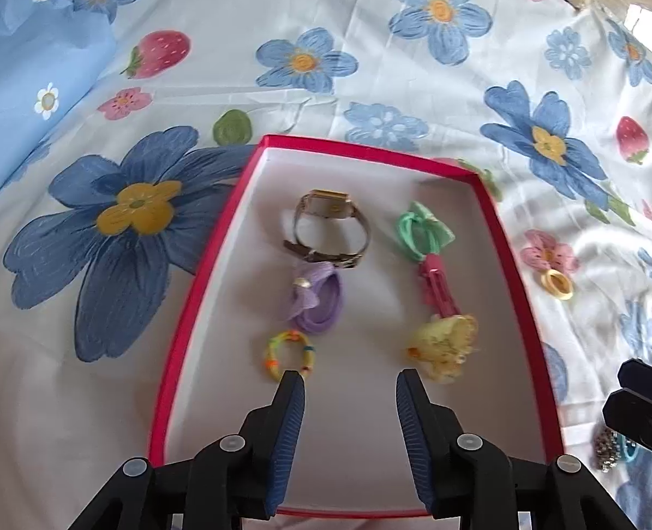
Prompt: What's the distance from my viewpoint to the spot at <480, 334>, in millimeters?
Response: 209 millimeters

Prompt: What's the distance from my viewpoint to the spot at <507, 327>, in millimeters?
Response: 210 millimeters

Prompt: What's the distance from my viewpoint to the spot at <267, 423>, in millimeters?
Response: 84 millimeters

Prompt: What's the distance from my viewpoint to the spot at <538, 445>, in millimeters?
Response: 150 millimeters

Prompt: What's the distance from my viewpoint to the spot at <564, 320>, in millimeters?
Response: 245 millimeters

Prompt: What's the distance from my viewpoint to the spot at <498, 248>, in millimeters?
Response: 250 millimeters

